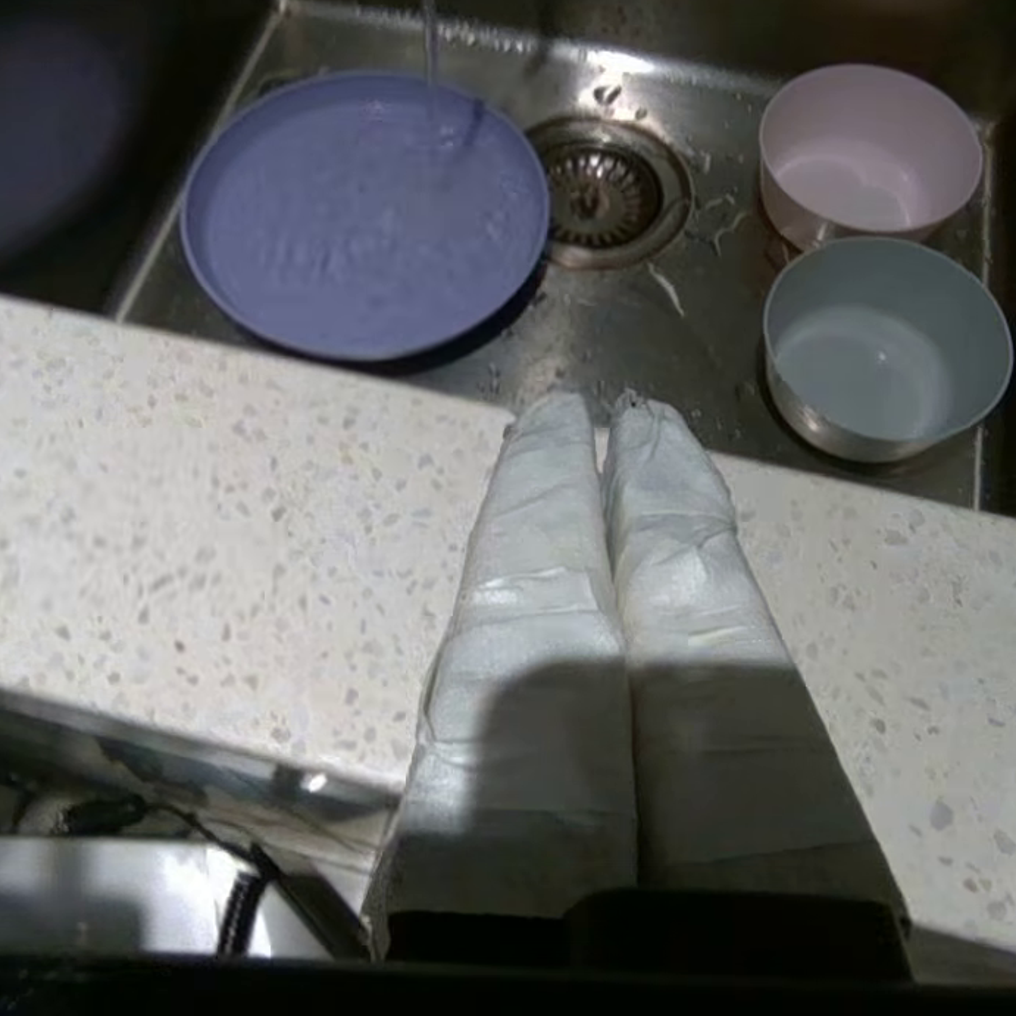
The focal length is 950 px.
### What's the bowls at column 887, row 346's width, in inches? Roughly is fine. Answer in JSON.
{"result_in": 5}

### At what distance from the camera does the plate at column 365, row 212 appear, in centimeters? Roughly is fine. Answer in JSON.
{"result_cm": 54}

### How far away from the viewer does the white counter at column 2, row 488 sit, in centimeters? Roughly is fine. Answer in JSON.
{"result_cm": 24}

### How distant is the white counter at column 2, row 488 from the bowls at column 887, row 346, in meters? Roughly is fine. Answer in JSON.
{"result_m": 0.44}

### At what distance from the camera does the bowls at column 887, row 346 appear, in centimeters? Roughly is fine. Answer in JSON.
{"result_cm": 52}

